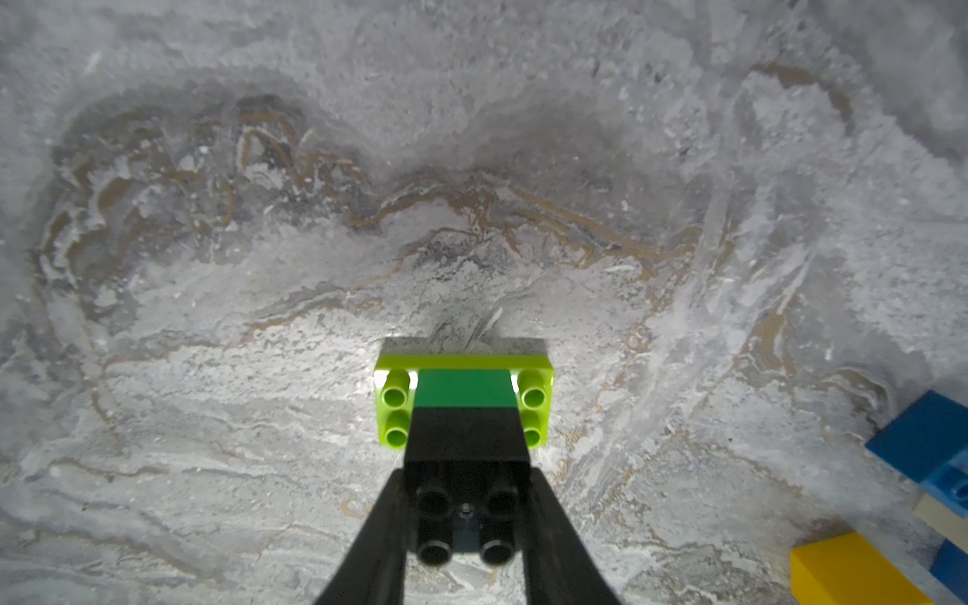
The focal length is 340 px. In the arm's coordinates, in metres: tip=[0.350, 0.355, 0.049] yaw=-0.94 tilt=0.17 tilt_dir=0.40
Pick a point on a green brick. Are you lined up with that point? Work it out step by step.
Green brick: at (464, 388)
Spot straight below the gripper: (471, 489)
Gap right in the image ≈ -0.002 m
Gap up in the image ≈ 0.018 m
Image right, in the arm's axes = (cos(yaw), sin(yaw)) = (cos(-0.94), sin(-0.94)) = (0.590, -0.808)
Image up, in the arm's axes = (-sin(yaw), cos(yaw)) = (0.808, 0.590)
Move = gap right · image right + gap up · image up = -0.002 · (0.590, -0.808) + 0.018 · (0.808, 0.590) = (0.013, 0.012) m
Target = tip + move = (0.350, 0.355) + (0.013, 0.012) = (0.363, 0.367) m
Distance to move = √(0.013² + 0.012²) = 0.018 m
Lined up (within 0.02 m)? 0.018 < 0.02, so yes
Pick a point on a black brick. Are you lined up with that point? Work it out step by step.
Black brick: at (467, 435)
Spot straight below the gripper: (471, 489)
Gap right in the image ≈ -0.002 m
Gap up in the image ≈ 0.015 m
Image right, in the arm's axes = (cos(yaw), sin(yaw)) = (cos(-0.94), sin(-0.94)) = (0.590, -0.808)
Image up, in the arm's axes = (-sin(yaw), cos(yaw)) = (0.808, 0.590)
Move = gap right · image right + gap up · image up = -0.002 · (0.590, -0.808) + 0.015 · (0.808, 0.590) = (0.011, 0.010) m
Target = tip + move = (0.350, 0.355) + (0.011, 0.010) = (0.361, 0.365) m
Distance to move = √(0.011² + 0.010²) = 0.015 m
Lined up (within 0.02 m)? 0.015 < 0.02, so yes
